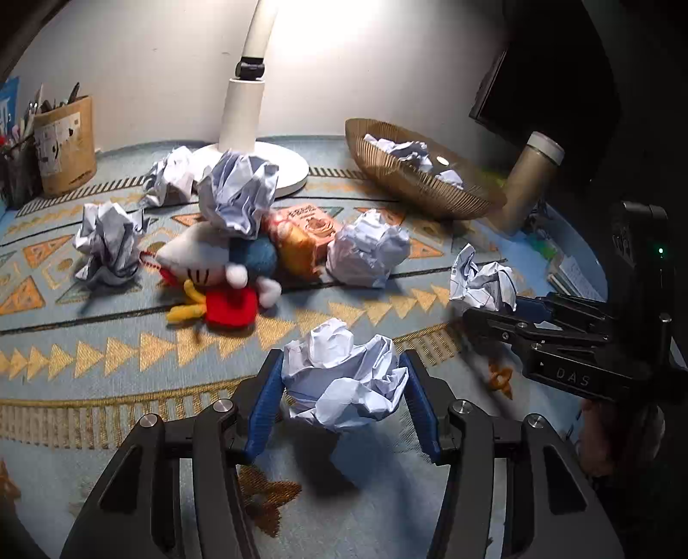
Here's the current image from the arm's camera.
larger camera distance the crumpled ball @ x=344, y=383 or the point at x=463, y=271: the point at x=463, y=271
the point at x=242, y=466 depth value: 10 cm
depth at the point at x=221, y=159: 14 cm
farther target (the point at x=268, y=157, the point at x=440, y=84): the point at x=440, y=84
camera depth of the point at x=165, y=168: 19 cm
depth to the point at x=566, y=284: 33 cm
